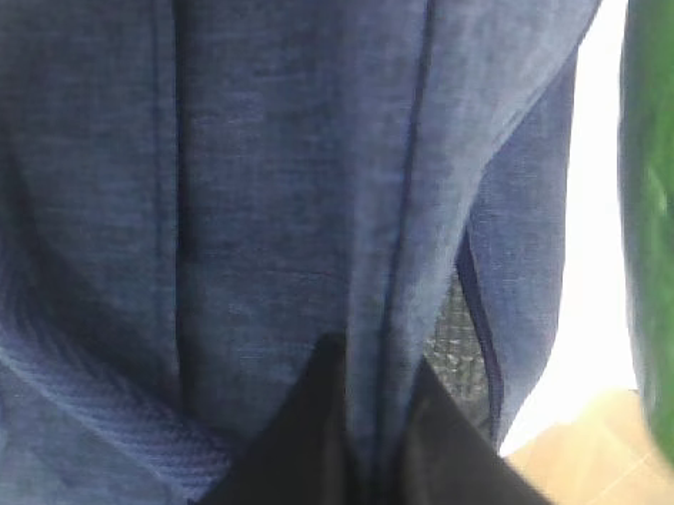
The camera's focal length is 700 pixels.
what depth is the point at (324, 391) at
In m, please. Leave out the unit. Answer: 0.098
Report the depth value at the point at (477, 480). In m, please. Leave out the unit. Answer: 0.077
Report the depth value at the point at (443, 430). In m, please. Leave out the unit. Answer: 0.088
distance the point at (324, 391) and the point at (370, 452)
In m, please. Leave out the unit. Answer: 0.010
